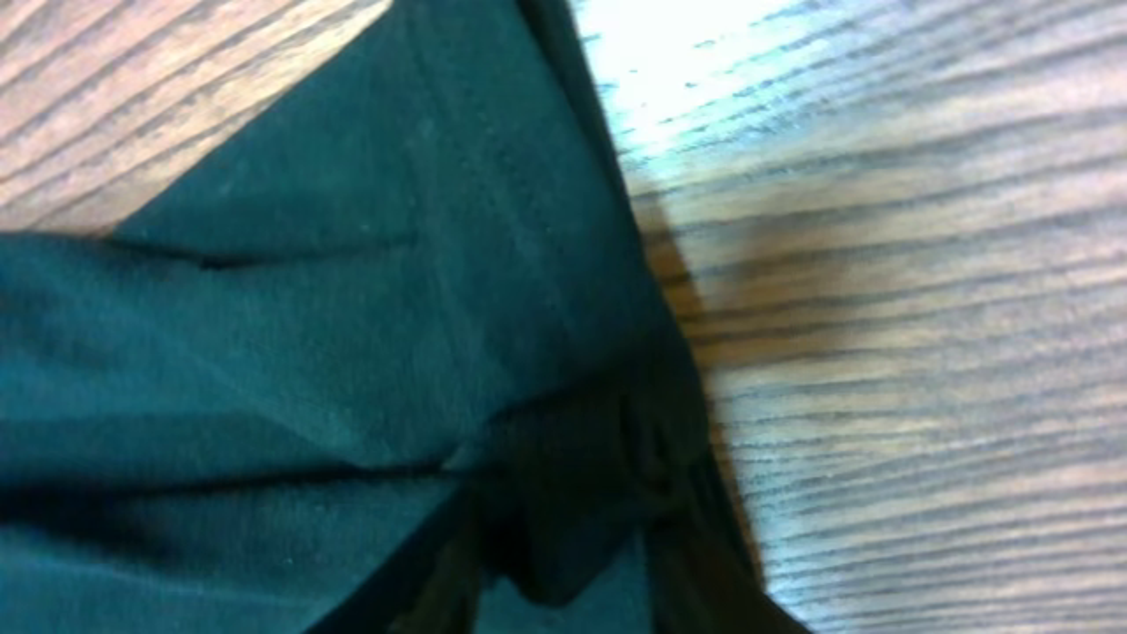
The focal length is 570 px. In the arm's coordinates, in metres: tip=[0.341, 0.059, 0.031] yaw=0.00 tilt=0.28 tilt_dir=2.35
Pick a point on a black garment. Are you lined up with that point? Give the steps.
Black garment: at (349, 372)
Spot straight below the gripper: (593, 427)
Offset right in the image ~ -0.056 m
Offset up in the image ~ 0.012 m
Image right, in the arm's axes = (cos(yaw), sin(yaw)) = (cos(0.00), sin(0.00)) = (1.000, 0.000)
Image up, in the arm's axes = (-sin(yaw), cos(yaw)) = (0.000, 1.000)
Move = offset right * image right + offset up * image up = -0.056 * (1.000, 0.000) + 0.012 * (0.000, 1.000) = (-0.056, 0.012) m
New position = tip + move = (0.341, 0.059) + (-0.056, 0.012) = (0.285, 0.071) m
Length of the move = sqrt((-0.056)**2 + 0.012**2) = 0.057 m
Lined up (within 0.02 m)? 0.057 >= 0.02, so no
